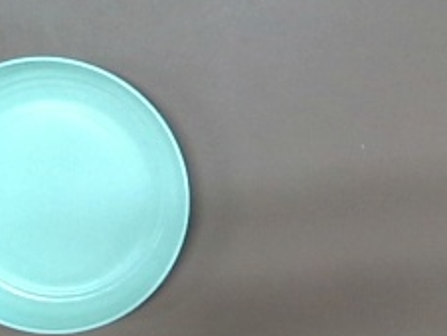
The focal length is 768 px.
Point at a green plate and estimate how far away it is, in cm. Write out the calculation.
Location: (48, 196)
Endpoints: (49, 58), (49, 332)
Apparent size = 332 - 58 = 274 px
Physical size ~ 19.7 cm
Distance from the camera = focal length * physical size / apparent size = 768 * 19.7 / 274 = 55.2 cm
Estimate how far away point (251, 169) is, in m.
0.555
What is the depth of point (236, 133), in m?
0.551
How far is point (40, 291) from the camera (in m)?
0.563
